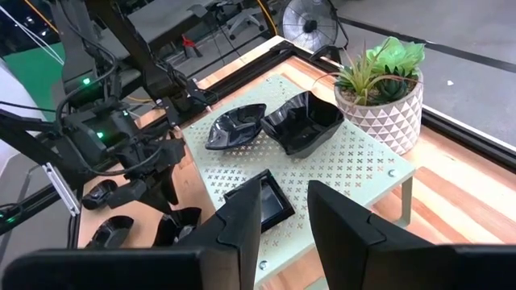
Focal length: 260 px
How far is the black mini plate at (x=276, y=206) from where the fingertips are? ~176 millimeters
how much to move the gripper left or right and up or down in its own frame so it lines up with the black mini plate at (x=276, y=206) right 4 millimeters, down 104 millimeters
